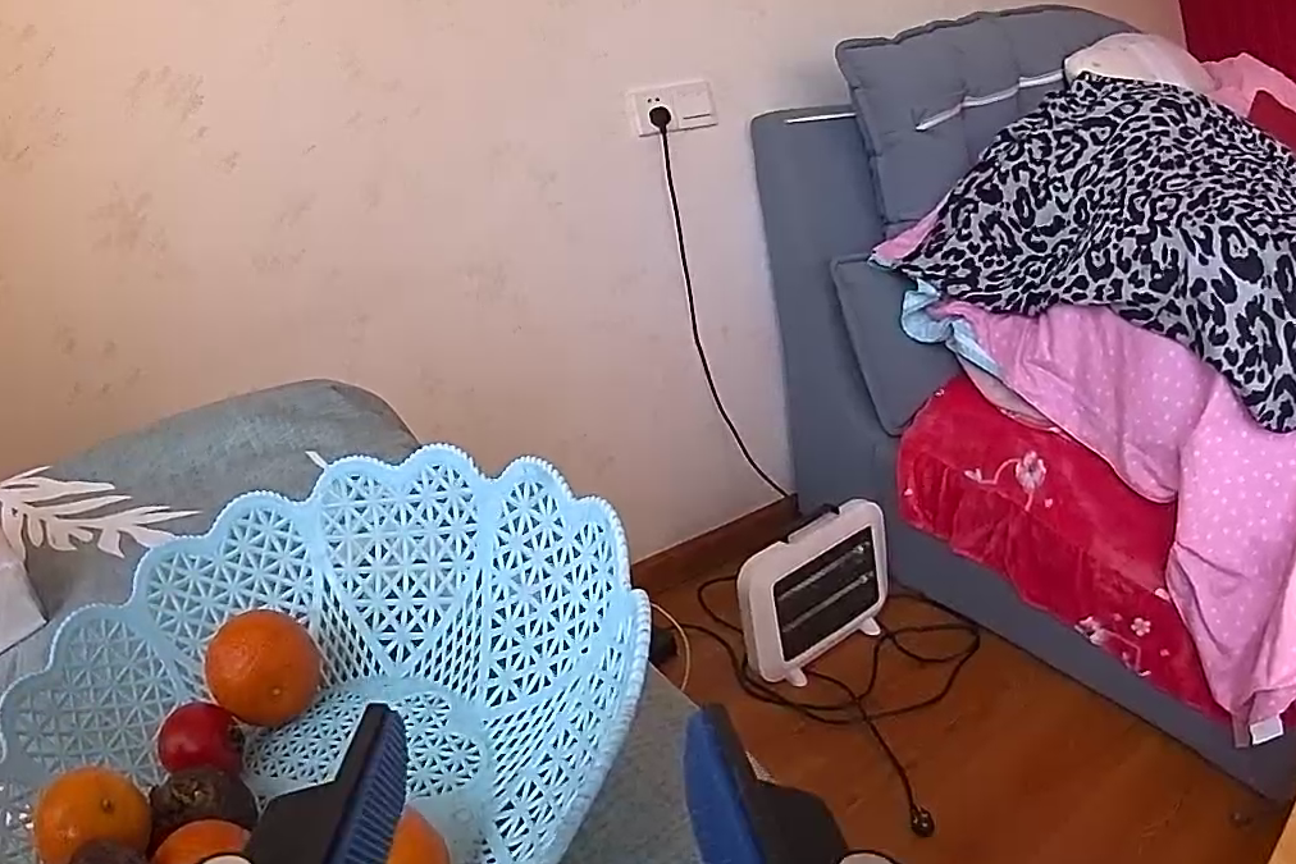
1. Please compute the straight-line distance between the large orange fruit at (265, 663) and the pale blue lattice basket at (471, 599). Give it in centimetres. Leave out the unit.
7.1
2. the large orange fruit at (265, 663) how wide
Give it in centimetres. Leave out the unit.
3.8
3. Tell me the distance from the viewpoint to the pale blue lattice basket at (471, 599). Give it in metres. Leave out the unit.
0.259
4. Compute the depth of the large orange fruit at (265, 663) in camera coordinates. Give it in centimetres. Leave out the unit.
24.0
